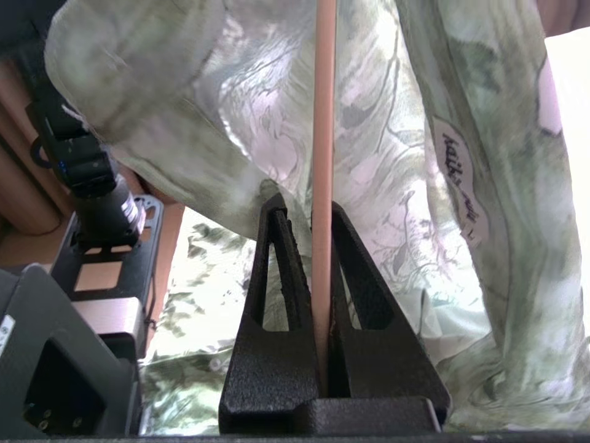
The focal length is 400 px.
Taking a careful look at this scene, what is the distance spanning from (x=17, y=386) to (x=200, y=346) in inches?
7.28

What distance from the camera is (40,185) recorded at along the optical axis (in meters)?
1.56

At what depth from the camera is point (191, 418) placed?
0.38 m

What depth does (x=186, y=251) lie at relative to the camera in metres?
0.54

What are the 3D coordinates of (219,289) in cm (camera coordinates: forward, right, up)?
(47.5, -9.2, -8.2)

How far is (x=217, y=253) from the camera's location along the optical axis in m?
0.51

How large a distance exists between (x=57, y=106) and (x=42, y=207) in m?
1.37

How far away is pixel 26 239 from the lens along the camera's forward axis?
161.6 cm

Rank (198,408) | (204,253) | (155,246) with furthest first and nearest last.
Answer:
(155,246), (204,253), (198,408)

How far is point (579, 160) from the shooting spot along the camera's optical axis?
0.52 meters

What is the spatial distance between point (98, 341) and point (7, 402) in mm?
138

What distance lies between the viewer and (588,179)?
49.5cm

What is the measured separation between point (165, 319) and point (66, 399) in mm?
143

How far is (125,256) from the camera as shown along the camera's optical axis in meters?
0.59

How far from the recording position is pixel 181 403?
1.278 ft

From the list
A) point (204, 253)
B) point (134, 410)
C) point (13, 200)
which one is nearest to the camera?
point (134, 410)

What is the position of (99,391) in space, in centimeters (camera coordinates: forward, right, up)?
(37.8, -19.4, -16.8)

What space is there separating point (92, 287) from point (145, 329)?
101 millimetres

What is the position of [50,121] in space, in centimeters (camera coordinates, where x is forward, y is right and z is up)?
(46.8, -30.0, 12.3)

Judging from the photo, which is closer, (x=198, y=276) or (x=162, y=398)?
(x=162, y=398)

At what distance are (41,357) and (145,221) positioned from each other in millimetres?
349

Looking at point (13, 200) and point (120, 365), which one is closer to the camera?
point (120, 365)
